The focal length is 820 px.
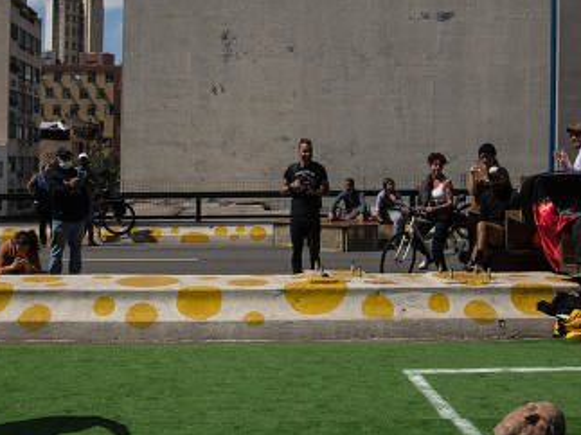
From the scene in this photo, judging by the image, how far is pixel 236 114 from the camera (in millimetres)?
54806

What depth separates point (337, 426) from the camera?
5.61 meters

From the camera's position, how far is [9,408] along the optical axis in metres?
6.03

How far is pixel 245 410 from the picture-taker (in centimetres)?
599

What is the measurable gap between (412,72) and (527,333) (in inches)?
1899

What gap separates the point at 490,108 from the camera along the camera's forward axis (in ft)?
182

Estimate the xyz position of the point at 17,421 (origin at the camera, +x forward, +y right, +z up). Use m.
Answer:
(5.72, -1.86, -1.37)

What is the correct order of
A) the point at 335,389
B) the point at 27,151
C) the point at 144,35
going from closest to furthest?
the point at 335,389
the point at 144,35
the point at 27,151

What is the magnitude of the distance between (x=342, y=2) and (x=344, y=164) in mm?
11080

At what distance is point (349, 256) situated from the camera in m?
18.0

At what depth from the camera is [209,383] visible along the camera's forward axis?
673 centimetres

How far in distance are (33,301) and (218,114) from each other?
47090 millimetres

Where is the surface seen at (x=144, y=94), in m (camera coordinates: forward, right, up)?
(54.48, -9.80, 8.33)

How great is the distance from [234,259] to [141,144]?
129 feet

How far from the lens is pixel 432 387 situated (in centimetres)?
658

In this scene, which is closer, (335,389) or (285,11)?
(335,389)

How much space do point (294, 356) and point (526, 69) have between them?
2029 inches

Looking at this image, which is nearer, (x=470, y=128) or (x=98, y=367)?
(x=98, y=367)

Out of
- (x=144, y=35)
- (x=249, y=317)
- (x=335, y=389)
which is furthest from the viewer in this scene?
(x=144, y=35)

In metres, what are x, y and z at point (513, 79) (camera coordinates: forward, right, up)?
(55.23, 15.26, 9.45)

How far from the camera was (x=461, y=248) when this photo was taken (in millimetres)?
13101

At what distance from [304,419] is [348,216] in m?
14.6
